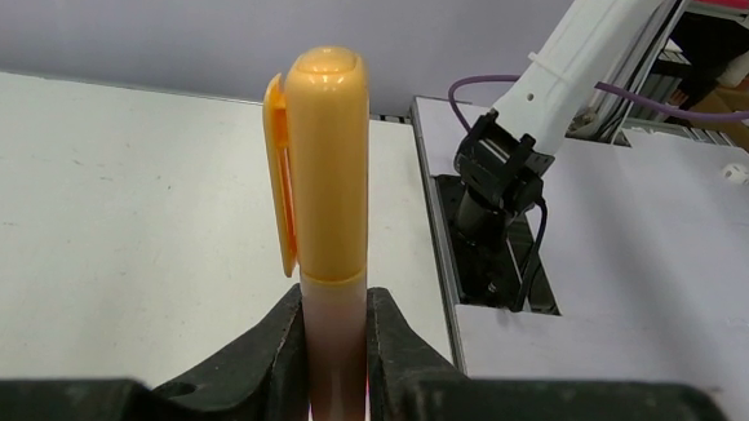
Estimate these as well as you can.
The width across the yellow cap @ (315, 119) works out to 0.7 inches.
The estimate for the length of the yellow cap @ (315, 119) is 1.7 inches.
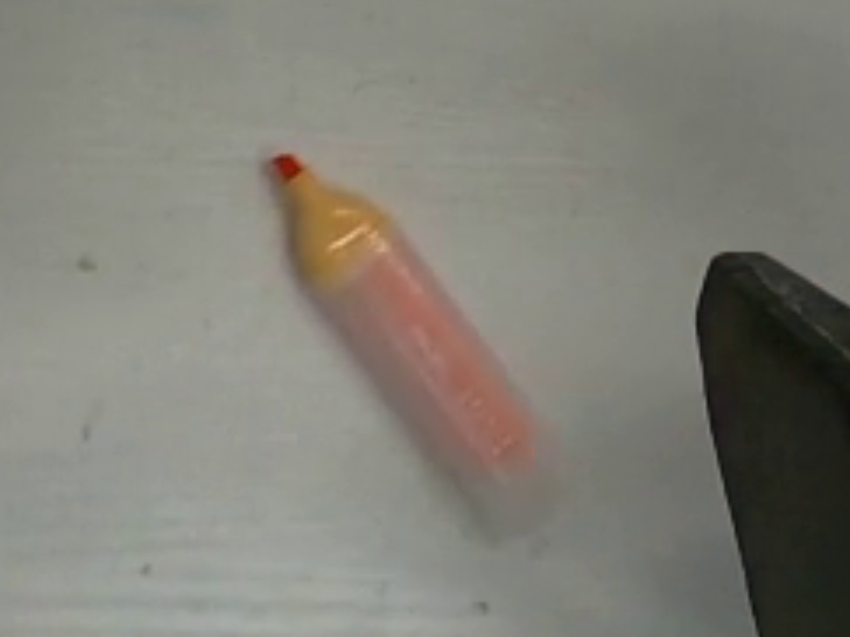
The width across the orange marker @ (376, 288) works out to 1.0 inches.
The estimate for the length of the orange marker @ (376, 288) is 4.1 inches.
